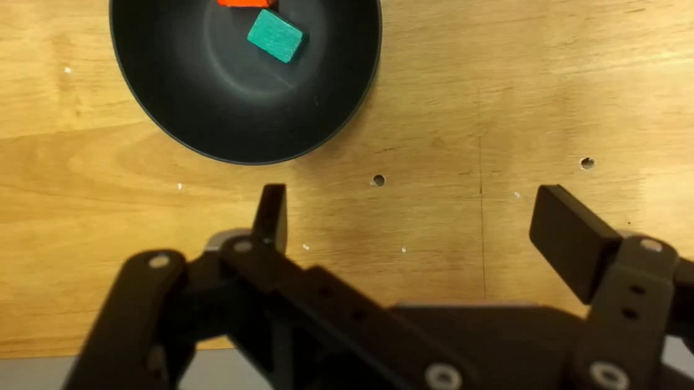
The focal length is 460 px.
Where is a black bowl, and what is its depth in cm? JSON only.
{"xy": [249, 107], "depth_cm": 34.7}
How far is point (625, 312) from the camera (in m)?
0.085
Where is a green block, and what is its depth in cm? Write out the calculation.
Location: (274, 34)
Edges: (255, 23), (297, 49)
Size in the image = √((297 - 255)² + (49 - 23)²) = 49 px
Real size ≈ 3.3 cm
Depth = focal length × real size / size in the image = 460 × 3.3 / 49 = 31.0 cm
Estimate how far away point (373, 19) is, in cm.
27.8
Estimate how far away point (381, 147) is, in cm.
35.9
